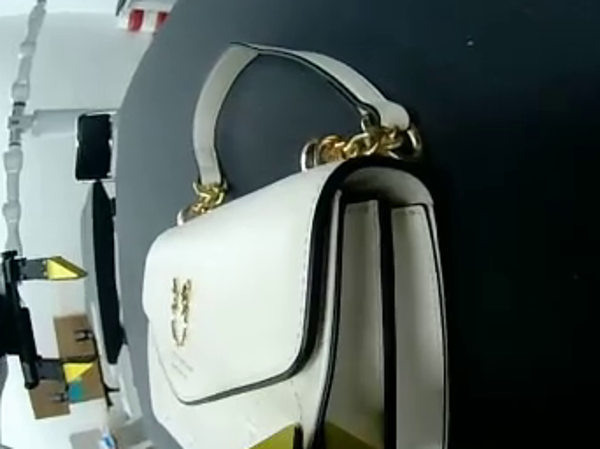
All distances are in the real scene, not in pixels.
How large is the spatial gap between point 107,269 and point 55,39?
8.763 feet

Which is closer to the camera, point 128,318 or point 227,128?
point 227,128

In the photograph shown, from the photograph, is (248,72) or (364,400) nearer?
(364,400)

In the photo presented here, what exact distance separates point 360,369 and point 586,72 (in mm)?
114

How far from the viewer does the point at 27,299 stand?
2.06 meters

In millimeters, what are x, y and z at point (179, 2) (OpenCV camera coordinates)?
(-143, -276, 377)

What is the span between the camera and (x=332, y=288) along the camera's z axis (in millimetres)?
97

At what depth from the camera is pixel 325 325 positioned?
0.317 feet

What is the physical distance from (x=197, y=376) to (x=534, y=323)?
0.13 metres

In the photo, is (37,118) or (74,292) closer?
(37,118)

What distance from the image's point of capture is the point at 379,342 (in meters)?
0.11

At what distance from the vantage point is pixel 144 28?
295.4 centimetres

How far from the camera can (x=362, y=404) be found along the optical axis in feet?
0.35

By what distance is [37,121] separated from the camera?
1655 mm

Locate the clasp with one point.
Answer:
(181, 311)

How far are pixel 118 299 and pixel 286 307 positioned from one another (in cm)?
140.6

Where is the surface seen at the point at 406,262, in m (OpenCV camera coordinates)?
(0.034, 0.012, 0.115)

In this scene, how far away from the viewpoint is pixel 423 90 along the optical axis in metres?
0.12
